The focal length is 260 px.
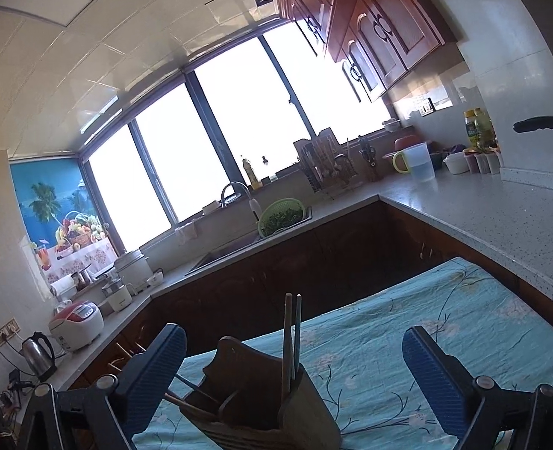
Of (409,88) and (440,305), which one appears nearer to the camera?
(440,305)

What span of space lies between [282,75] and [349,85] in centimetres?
51.6

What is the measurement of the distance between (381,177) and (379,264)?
583 millimetres

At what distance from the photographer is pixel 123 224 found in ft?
7.114

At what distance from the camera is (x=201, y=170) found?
79.20 inches

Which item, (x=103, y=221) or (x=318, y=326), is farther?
(x=103, y=221)

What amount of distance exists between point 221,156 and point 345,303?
4.534ft

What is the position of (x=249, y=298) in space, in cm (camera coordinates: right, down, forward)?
(-14.6, 39.4, 137.3)

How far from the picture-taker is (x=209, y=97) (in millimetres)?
1881

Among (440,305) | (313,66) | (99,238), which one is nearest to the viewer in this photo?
(440,305)

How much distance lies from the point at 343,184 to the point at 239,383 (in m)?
1.456

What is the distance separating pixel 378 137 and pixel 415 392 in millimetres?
1676

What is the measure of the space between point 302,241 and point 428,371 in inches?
47.51

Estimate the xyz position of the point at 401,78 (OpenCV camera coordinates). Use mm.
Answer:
(510, -638, 899)

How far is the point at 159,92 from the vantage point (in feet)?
6.134

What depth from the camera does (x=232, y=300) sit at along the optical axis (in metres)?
1.385

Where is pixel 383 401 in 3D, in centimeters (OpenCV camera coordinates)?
(13.7, 22.6, 26.4)

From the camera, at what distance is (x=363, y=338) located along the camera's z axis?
1.331 feet

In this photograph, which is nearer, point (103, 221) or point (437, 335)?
point (437, 335)

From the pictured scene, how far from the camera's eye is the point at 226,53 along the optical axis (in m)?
1.789

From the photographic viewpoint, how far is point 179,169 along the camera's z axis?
2030 millimetres

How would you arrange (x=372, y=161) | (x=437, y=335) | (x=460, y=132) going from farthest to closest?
(x=372, y=161), (x=460, y=132), (x=437, y=335)

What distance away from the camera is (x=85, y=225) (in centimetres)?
187.5
